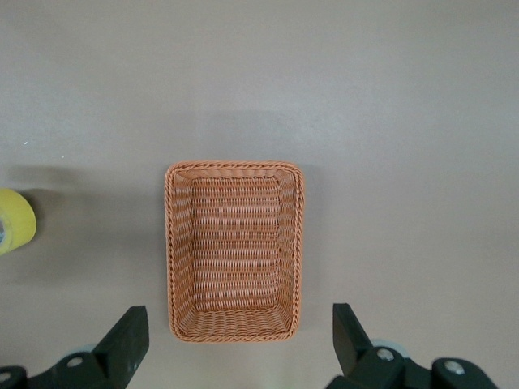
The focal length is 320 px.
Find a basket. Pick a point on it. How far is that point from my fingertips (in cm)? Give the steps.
Where the fingertips would meet: pixel (240, 309), depth ≈ 16.4 cm
Basket: pixel (234, 251), depth ≈ 62.4 cm
Forward = object depth − fingertip depth = 62.4 − 16.4 = 46.0 cm
Right of the fingertips ≈ -4.2 cm
Down from the fingertips ≈ 5.1 cm
Total distance = √(forward² + right² + down²) = √(46.0² + (-4.2)² + 5.1²) = 46.5 cm
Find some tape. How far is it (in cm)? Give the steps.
Location: (15, 220)
Edges: (18, 193), (18, 247)
Apparent size = 247 − 193 = 54 px
Real size ≈ 9.9 cm
Distance from the camera = focal length × real size / apparent size = 320 × 9.9 / 54 = 58.7 cm
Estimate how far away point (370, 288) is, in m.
0.65
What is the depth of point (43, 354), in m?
0.64
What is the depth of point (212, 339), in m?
0.59
